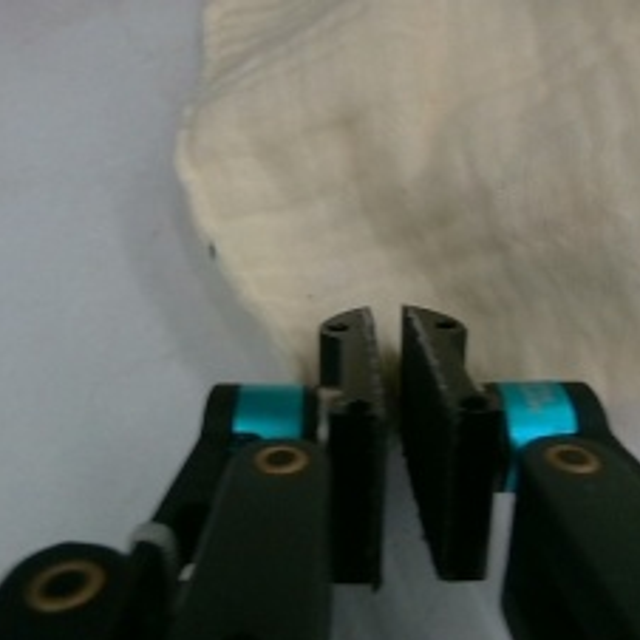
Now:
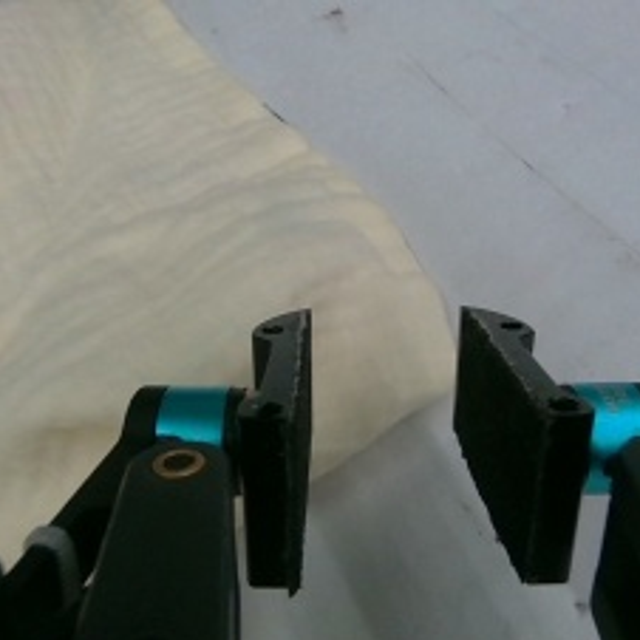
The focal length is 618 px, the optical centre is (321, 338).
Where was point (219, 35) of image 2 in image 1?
out of view
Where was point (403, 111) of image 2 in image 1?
out of view
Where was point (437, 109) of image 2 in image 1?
out of view
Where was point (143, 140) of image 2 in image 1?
out of view
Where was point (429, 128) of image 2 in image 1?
out of view
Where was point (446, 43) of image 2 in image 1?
out of view
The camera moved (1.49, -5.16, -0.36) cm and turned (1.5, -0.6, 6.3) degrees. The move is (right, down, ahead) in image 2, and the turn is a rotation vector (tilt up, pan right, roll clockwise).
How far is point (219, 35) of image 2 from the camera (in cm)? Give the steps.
Same point in image 1: out of view, so can't triangulate
Depth by eye ≈ 21.6 cm
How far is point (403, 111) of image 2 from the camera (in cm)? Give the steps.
Same point in image 1: out of view, so can't triangulate
Depth by eye ≈ 18.3 cm
